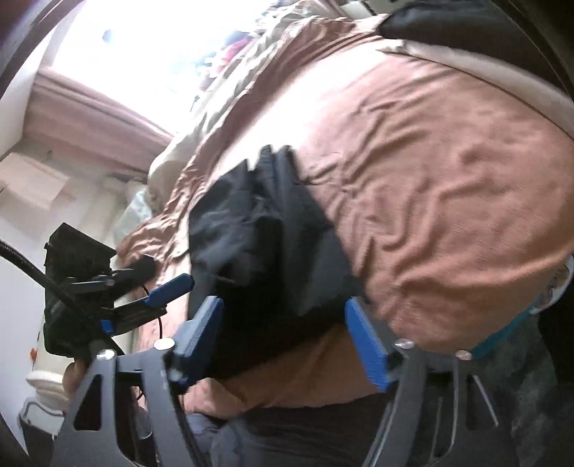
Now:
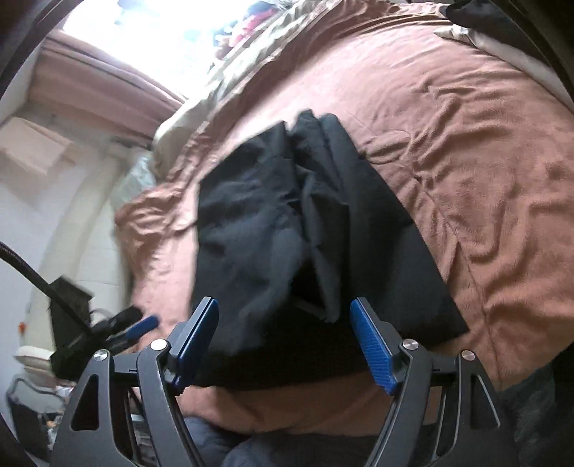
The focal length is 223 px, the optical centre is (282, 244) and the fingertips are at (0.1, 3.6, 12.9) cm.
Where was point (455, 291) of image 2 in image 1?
[369, 276]
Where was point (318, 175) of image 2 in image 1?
[267, 201]
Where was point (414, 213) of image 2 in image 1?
[339, 219]
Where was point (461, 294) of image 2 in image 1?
[375, 277]
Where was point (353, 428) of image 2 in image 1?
[313, 400]
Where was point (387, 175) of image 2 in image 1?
[322, 193]
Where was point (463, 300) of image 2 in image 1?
[376, 282]
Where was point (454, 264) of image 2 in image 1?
[369, 255]
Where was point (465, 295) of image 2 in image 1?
[377, 278]
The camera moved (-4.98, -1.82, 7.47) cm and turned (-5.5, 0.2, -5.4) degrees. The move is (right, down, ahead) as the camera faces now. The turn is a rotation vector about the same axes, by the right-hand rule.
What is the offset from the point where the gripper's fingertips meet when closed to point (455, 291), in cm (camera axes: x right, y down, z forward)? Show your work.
Same point in image 1: (369, 276)
Lens distortion: too large to triangulate
Estimated depth ≈ 12.5 cm
Right of the camera ≈ 12.8 cm
Down from the camera ≈ 3.5 cm
From the fingertips = (right, down, depth) - fingertips = (12.8, 3.5, 12.5) - (0.1, 3.6, 12.9) = (12.7, -0.1, -0.4) cm
Would the fingertips close on that exact spot? no
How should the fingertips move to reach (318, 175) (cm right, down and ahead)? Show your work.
Same point in image 1: (267, 201)
Lens distortion: small
With the camera's turn undone = (267, 201) rotated by (5.5, -0.2, 5.4) degrees = (271, 177)
Shift in x = 271 - 318 = -47 px
Pixels from centre = 271 - 282 = -11 px
Depth = (focal length × move right - pixels from centre × move ahead) / shift = (223 × (-4.98) - (-11) × 7.47) / (-47) = (-1110.54 - (-82.17)) / (-47) = -1028.37 / (-47) = 21.9 cm
Right of the camera ≈ 3.7 cm
Down from the camera ≈ -7.1 cm
From the fingertips = (right, down, depth) - fingertips = (3.7, -7.1, 21.9) - (0.1, 3.6, 12.9) = (3.6, -10.7, 9.0) cm
Would the fingertips close on that exact spot? no
